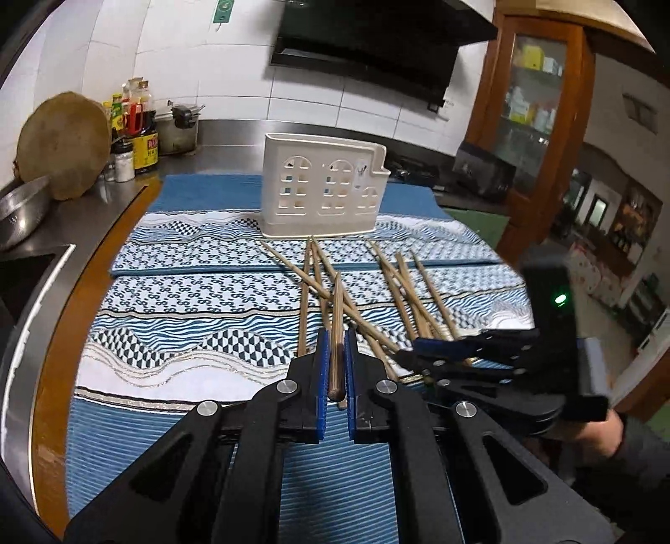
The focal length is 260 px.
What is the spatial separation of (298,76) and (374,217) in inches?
36.41

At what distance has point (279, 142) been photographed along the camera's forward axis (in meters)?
0.283

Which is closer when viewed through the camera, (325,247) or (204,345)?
(204,345)

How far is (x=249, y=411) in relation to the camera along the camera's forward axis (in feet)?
0.219

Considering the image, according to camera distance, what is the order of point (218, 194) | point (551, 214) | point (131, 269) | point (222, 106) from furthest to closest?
1. point (551, 214)
2. point (222, 106)
3. point (218, 194)
4. point (131, 269)

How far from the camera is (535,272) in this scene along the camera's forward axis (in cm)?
10.4

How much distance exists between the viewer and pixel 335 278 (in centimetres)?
30.7

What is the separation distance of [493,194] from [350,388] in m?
1.322

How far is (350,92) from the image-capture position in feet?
3.302

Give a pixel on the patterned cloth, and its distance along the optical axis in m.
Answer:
[176, 293], 0.243 m

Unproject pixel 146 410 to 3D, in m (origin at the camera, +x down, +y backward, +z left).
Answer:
(0.110, -0.138, 0.150)

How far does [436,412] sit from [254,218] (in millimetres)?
398

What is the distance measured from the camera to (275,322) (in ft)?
0.809

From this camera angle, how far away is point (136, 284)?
0.236m

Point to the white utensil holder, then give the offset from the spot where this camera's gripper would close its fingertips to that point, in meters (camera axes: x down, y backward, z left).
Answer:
[323, 188], offset (-0.148, -0.215, 0.020)

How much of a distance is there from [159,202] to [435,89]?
1.340 metres

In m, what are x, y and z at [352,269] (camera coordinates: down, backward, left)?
(-0.002, -0.343, -0.020)

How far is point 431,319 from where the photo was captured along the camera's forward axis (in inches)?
11.07
